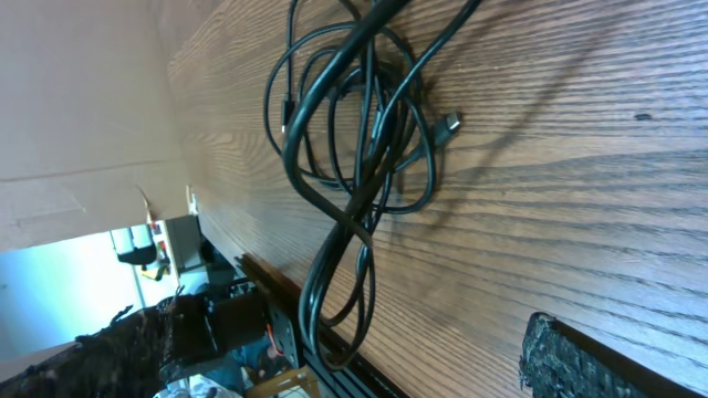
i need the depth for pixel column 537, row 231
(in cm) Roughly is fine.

16 cm

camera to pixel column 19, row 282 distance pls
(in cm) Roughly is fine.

297 cm

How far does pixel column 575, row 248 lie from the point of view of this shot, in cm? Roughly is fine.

15 cm

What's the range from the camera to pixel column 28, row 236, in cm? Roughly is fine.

78 cm

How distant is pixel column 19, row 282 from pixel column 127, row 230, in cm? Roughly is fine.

256 cm

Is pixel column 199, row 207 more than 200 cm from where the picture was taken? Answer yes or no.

no

